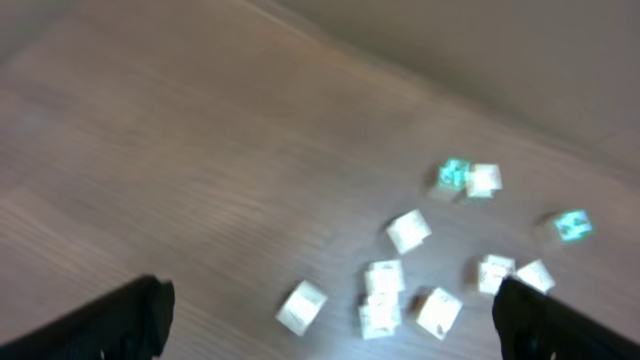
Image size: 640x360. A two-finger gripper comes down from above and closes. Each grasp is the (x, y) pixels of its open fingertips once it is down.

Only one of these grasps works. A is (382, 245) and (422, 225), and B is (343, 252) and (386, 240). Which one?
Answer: A

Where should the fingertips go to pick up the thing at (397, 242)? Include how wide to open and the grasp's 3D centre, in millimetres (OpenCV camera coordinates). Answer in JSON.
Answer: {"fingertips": [[373, 244], [426, 218]], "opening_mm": 71, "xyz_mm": [90, 56, 368]}

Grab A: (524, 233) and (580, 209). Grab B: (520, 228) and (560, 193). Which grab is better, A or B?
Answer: A

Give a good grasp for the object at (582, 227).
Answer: [[544, 210], [571, 249]]

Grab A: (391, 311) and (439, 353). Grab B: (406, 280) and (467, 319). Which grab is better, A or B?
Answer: B

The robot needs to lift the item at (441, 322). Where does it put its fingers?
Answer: [[408, 295], [451, 328]]

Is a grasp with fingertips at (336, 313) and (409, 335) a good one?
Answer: Yes

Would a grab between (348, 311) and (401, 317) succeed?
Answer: Yes

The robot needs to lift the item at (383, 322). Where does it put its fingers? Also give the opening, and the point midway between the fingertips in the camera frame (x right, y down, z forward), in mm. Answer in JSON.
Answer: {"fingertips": [[350, 293], [403, 303]], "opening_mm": 57, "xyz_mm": [58, 123, 340]}

